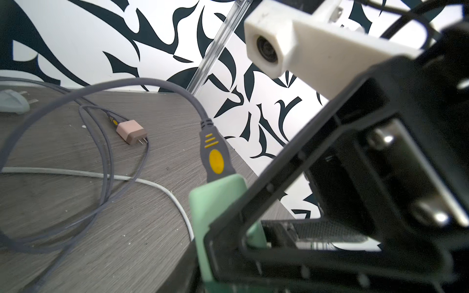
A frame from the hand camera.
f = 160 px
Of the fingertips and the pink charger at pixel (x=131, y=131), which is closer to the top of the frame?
The pink charger at pixel (x=131, y=131)
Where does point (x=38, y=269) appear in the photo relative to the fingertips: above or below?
Below
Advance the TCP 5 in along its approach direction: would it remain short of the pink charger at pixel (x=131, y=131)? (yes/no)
Yes
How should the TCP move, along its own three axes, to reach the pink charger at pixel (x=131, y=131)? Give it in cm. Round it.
24 to the left, 6 down, 27 forward
